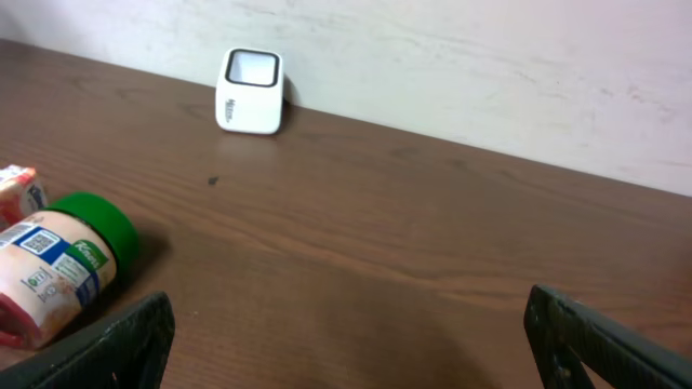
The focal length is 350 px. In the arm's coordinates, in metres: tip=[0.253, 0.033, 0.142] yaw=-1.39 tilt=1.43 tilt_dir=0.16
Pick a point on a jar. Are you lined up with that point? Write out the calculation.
Jar: at (70, 246)
Where the gripper would land if lowered straight down: below the picture
Gap right in the picture ≈ -0.157 m
Gap up in the picture ≈ 0.100 m
Picture right, in the arm's axes = (cos(yaw), sin(yaw)) = (cos(-1.39), sin(-1.39)) = (0.180, -0.984)
Picture up, in the arm's axes = (-sin(yaw), cos(yaw)) = (0.984, 0.180)
Move = gap right × picture right + gap up × picture up = -0.157 × (0.180, -0.984) + 0.100 × (0.984, 0.180) = (0.070, 0.172) m
Target = tip + move = (0.253, 0.033) + (0.070, 0.172) = (0.323, 0.205) m
Length of the move = √(0.070² + 0.172²) = 0.186 m
Lined up (within 0.02 m)? 0.186 ≥ 0.02, so no
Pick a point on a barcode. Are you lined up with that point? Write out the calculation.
Barcode: at (41, 241)
Where the gripper would land if lowered straight down: below the picture
Gap right in the picture ≈ -0.168 m
Gap up in the picture ≈ 0.095 m
Picture right, in the arm's axes = (cos(yaw), sin(yaw)) = (cos(-1.39), sin(-1.39)) = (0.180, -0.984)
Picture up, in the arm's axes = (-sin(yaw), cos(yaw)) = (0.984, 0.180)
Move = gap right × picture right + gap up × picture up = -0.168 × (0.180, -0.984) + 0.095 × (0.984, 0.180) = (0.063, 0.182) m
Target = tip + move = (0.253, 0.033) + (0.063, 0.182) = (0.316, 0.215) m
Length of the move = √(0.063² + 0.182²) = 0.193 m
Lined up (within 0.02 m)? 0.193 ≥ 0.02, so no
